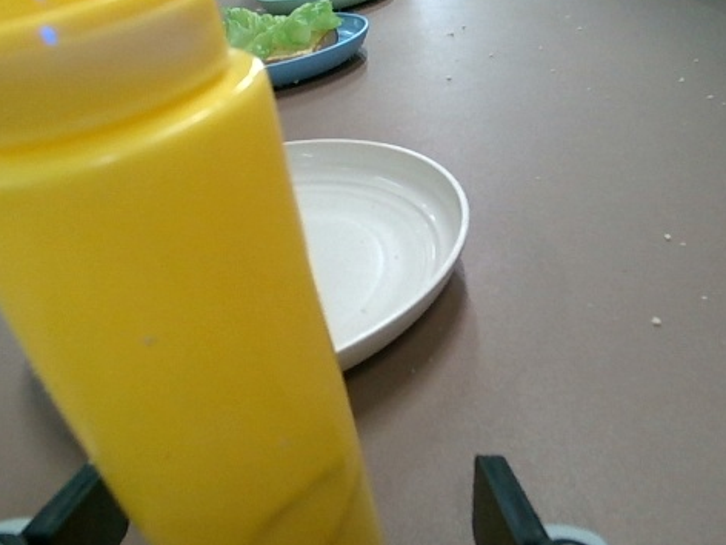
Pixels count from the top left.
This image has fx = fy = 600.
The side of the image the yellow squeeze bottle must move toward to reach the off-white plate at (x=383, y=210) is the right.
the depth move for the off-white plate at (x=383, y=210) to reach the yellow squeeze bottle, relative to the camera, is closer
